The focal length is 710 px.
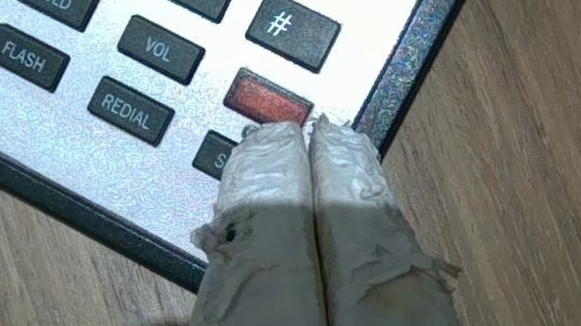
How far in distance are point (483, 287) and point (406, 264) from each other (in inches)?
2.90

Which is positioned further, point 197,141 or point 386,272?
point 197,141

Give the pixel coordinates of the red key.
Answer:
(267, 100)

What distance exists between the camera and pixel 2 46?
12.9 cm

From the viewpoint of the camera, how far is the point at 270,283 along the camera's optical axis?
0.085 metres

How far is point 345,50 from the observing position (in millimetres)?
130

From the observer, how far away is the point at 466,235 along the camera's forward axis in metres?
0.159

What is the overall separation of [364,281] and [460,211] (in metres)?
0.079

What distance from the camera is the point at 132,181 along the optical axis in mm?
129

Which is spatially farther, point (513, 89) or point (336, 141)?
point (513, 89)

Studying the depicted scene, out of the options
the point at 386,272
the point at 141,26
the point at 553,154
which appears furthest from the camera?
the point at 553,154

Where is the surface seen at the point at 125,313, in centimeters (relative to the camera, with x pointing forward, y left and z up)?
(15.3, 3.7, -3.3)

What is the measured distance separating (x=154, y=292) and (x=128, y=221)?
0.098ft

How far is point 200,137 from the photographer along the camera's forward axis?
0.129 m

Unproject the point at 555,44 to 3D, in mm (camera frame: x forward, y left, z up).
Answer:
(169, -61, 27)

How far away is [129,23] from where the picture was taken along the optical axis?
0.421 feet

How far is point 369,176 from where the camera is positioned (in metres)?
0.102

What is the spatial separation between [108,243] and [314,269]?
0.059 metres
